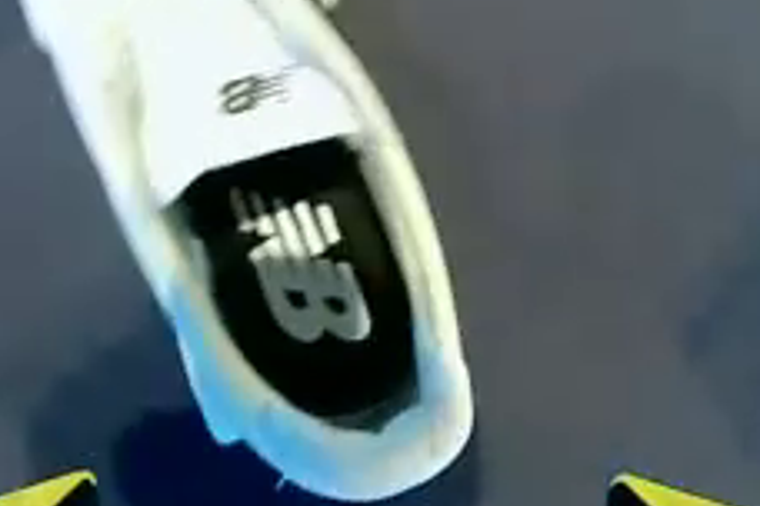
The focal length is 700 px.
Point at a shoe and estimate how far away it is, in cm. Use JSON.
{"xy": [228, 128], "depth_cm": 15.7}
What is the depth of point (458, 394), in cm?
17.1
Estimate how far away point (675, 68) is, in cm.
29.2
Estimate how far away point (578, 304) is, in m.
0.28
